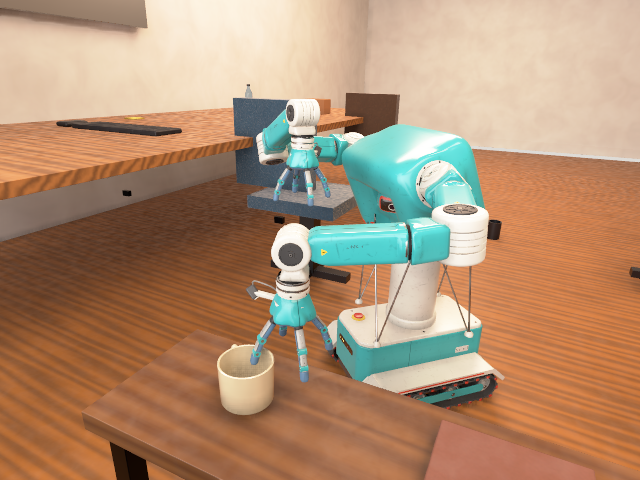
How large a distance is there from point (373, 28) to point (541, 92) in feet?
9.86

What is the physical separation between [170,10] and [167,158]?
267.6 centimetres

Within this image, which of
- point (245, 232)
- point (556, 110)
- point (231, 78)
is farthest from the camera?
point (556, 110)

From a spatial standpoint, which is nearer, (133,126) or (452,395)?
(452,395)

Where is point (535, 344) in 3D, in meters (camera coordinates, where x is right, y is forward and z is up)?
(0.894, 1.784, -0.434)

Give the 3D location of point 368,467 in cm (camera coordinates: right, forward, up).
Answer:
(7.4, 65.2, -34.5)

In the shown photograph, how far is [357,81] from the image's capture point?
24.913 feet

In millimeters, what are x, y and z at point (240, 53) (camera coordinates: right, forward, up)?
(-843, 4561, 1978)

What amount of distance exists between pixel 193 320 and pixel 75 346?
0.46 m

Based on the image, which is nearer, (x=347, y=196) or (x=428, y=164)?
(x=428, y=164)

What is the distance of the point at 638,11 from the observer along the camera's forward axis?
5.96 meters

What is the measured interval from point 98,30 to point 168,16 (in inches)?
28.77

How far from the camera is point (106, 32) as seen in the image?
314.4 centimetres

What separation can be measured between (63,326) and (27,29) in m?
2.00

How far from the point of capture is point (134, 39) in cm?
336.7

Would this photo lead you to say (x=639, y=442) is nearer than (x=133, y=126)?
Yes

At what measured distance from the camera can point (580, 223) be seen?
3368 millimetres

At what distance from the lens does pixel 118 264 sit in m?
2.45

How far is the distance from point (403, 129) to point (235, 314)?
1130 millimetres

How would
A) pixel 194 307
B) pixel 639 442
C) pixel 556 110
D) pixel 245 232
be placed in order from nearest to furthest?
1. pixel 639 442
2. pixel 194 307
3. pixel 245 232
4. pixel 556 110

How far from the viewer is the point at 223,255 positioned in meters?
2.61

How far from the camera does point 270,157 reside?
1306mm

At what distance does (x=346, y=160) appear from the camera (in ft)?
4.45
